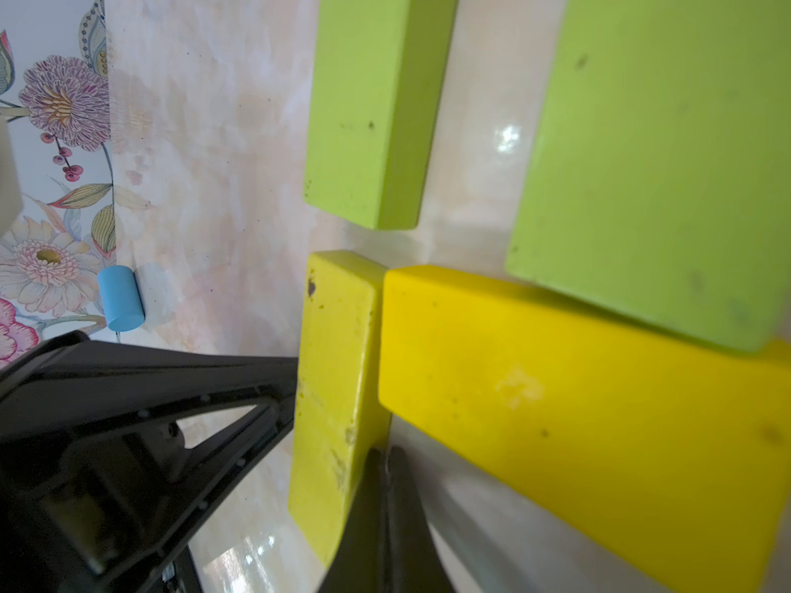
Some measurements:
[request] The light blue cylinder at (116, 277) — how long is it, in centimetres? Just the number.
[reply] 6.2
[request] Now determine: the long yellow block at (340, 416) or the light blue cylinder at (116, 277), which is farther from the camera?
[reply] light blue cylinder
